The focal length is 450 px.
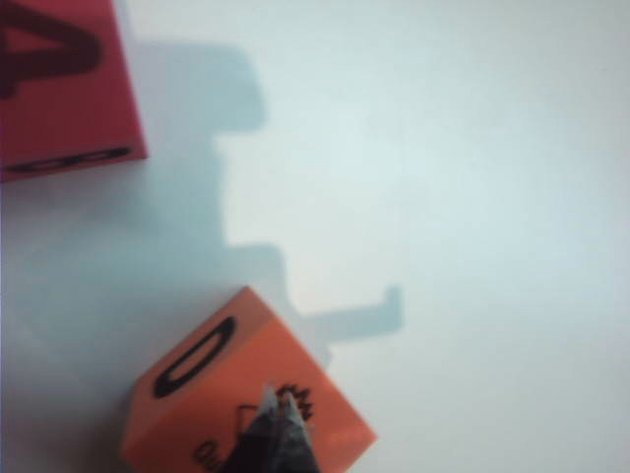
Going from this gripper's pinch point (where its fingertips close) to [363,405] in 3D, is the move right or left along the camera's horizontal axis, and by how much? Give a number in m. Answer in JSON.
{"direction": "right", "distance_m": 0.027}

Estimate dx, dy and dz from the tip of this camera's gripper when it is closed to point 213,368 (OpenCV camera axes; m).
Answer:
(-0.019, -0.002, 0.023)

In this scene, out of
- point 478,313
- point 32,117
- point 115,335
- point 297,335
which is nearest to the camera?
point 32,117

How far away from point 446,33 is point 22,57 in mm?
157

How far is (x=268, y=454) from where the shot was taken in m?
0.079

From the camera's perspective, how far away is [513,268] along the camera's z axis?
21.0 centimetres

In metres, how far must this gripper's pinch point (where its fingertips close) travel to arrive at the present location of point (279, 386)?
0.027

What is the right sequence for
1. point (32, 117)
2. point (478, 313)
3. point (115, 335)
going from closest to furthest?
point (32, 117), point (115, 335), point (478, 313)

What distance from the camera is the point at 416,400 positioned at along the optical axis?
197 millimetres

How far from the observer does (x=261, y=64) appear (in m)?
0.166

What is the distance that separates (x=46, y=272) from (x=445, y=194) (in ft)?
0.507

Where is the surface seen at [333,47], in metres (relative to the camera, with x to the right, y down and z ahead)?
(0.005, -0.073, 0.174)

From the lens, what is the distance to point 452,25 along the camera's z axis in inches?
7.50

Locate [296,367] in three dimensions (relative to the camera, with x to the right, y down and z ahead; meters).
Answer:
(-0.007, 0.037, 0.124)

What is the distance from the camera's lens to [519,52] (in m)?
0.203

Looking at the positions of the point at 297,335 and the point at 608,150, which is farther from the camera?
the point at 608,150

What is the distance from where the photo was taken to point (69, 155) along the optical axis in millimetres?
113

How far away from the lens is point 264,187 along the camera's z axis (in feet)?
0.554

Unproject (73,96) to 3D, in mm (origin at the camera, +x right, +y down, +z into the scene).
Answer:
(-57, -32, 103)

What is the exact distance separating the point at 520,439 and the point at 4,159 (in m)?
0.235

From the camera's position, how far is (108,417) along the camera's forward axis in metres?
0.156

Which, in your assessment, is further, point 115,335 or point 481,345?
point 481,345

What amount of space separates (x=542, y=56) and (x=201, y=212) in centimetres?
16.9

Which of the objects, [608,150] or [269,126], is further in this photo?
[608,150]

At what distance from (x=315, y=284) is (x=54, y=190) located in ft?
0.317

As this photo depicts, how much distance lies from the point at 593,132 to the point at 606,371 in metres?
0.123

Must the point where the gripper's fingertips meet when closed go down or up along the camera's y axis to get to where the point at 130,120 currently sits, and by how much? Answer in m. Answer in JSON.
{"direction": "up", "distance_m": 0.065}
